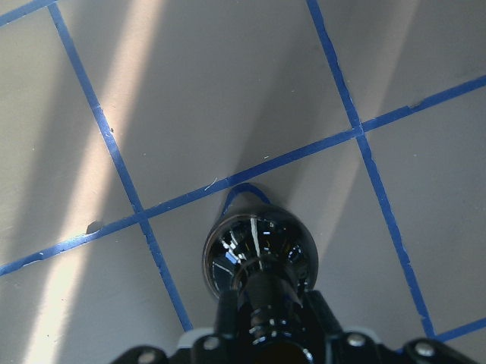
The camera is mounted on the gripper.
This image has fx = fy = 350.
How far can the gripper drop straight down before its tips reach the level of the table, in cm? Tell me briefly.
The tool tip's height over the table is 20.7 centimeters.

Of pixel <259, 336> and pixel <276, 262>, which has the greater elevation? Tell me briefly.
Of pixel <259, 336> and pixel <276, 262>, pixel <259, 336> is higher.

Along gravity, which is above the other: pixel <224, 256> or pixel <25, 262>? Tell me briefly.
The one that's higher is pixel <224, 256>.

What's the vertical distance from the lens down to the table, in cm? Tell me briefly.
The camera is 36.0 centimeters above the table.

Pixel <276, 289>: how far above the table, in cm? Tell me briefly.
Relative to the table, the height of pixel <276, 289> is 21.6 centimeters.

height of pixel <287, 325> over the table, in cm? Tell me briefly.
Relative to the table, the height of pixel <287, 325> is 24.3 centimeters.

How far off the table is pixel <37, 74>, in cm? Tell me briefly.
Relative to the table, the height of pixel <37, 74> is 0.0 centimeters.

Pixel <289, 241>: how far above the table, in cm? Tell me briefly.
Pixel <289, 241> is 16.7 centimeters above the table.

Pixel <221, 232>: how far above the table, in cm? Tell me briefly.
Pixel <221, 232> is 16.0 centimeters above the table.

